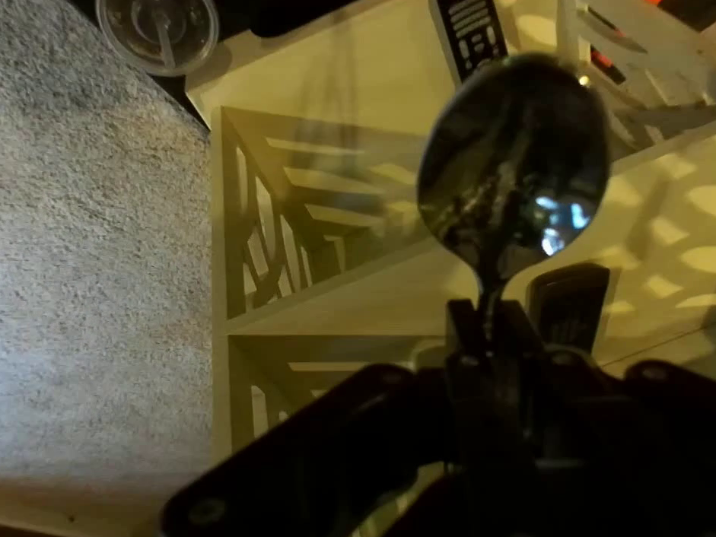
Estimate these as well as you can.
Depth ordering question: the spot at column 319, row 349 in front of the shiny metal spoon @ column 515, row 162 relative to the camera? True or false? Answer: False
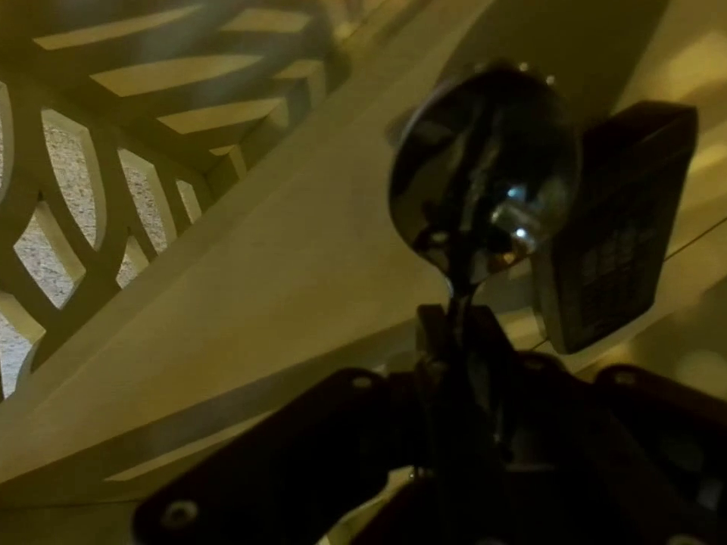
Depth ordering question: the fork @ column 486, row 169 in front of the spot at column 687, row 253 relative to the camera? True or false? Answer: True
